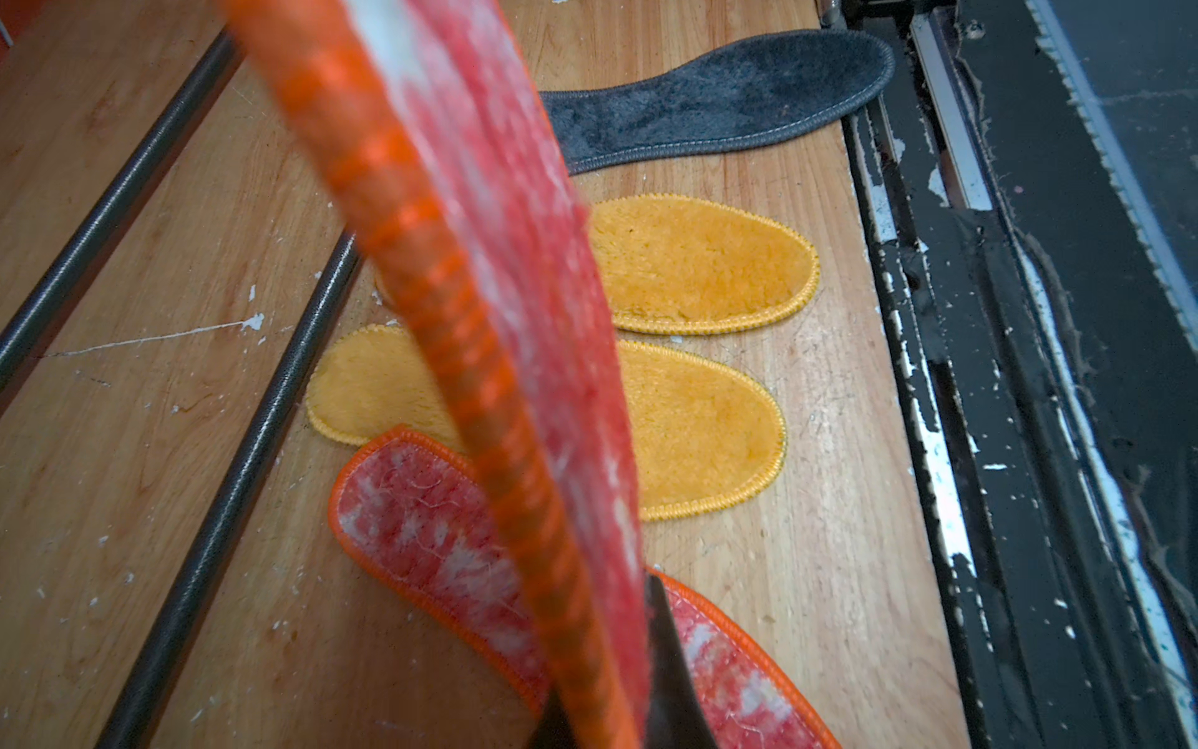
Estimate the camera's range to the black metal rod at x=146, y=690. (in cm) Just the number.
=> 18.2
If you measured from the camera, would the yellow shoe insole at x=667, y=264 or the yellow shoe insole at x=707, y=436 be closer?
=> yellow shoe insole at x=707, y=436
